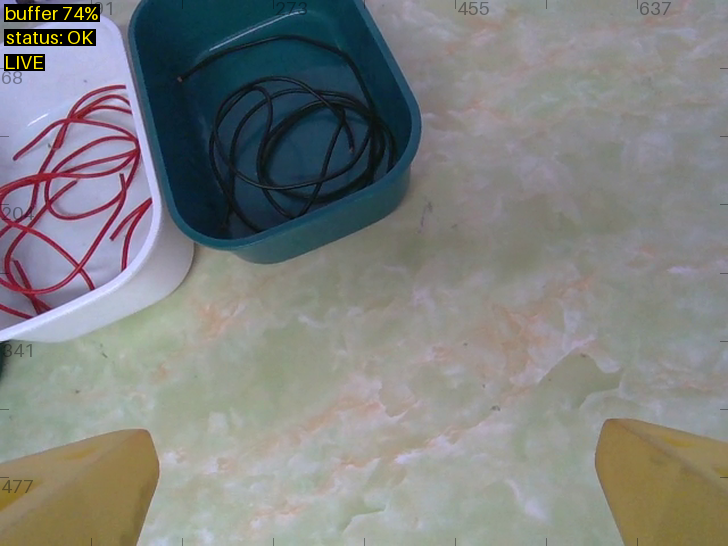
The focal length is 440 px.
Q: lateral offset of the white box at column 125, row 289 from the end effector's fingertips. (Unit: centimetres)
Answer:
15.2 cm left
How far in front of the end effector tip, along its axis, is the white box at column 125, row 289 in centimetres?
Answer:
17.4 cm
